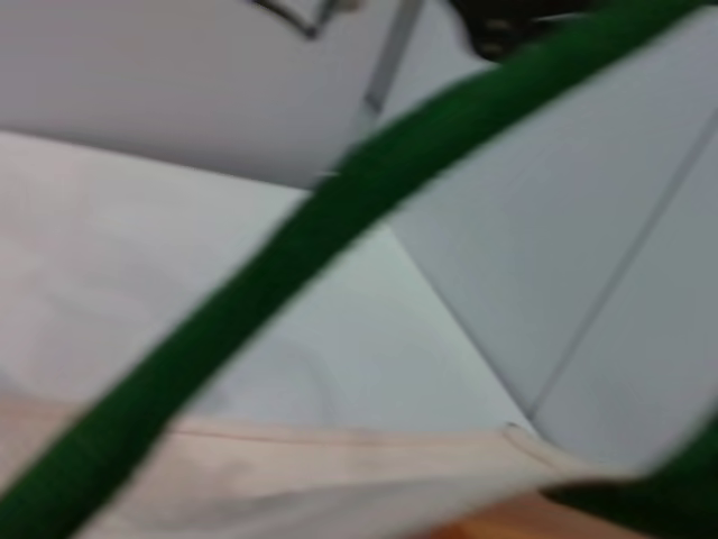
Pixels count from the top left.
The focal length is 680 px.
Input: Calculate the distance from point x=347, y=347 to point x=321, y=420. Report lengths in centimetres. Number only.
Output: 8.2
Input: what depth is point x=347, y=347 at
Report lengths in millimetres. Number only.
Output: 491
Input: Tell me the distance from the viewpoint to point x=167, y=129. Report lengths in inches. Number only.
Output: 26.0
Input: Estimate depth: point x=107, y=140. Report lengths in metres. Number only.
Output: 0.640
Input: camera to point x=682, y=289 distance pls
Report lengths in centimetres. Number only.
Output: 41.3
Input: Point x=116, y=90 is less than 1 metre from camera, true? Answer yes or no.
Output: Yes
